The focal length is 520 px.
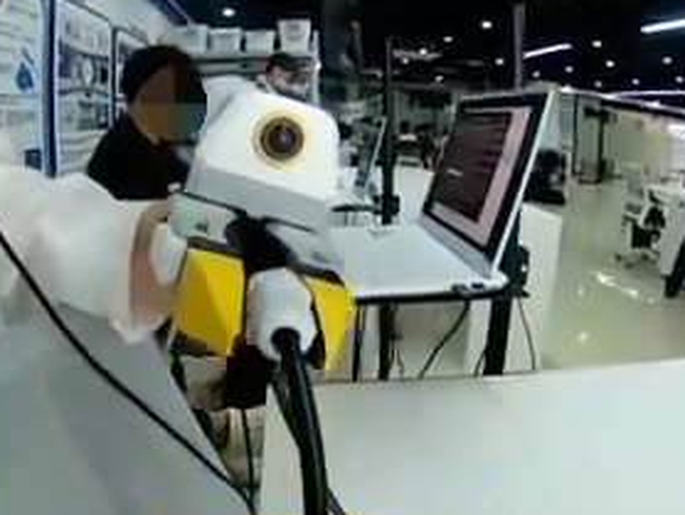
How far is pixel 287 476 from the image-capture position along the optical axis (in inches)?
18.55

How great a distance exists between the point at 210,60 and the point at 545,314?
11.984 ft

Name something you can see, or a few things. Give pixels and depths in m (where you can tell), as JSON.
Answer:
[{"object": "cable", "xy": [316, 511]}, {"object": "gland", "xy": [274, 311], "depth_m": 0.161}]

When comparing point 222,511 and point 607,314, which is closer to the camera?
point 222,511

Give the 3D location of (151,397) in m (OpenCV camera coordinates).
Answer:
(-0.137, 0.100, 0.346)

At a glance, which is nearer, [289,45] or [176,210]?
[176,210]

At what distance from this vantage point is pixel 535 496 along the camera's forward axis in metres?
0.435

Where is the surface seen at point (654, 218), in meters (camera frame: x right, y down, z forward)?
(2.591, -0.364, 3.751)

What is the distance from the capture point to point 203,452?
381mm

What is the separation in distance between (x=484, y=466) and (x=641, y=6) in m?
5.427

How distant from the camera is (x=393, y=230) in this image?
2.886ft

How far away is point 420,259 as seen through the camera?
0.711 m

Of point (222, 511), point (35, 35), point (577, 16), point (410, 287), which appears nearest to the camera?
point (222, 511)

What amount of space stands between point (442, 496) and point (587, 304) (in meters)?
3.068

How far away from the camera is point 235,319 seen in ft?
0.646

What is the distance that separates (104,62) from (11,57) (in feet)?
3.752

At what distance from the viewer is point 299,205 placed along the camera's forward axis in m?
0.257

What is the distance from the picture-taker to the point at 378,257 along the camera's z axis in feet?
2.392
